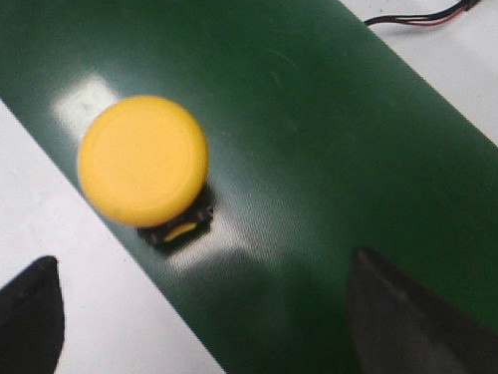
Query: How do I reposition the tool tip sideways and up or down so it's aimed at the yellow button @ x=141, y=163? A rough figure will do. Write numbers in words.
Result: left: twenty-one millimetres, up: seventeen millimetres
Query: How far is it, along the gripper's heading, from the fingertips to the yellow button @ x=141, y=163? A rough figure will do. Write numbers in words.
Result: forty millimetres
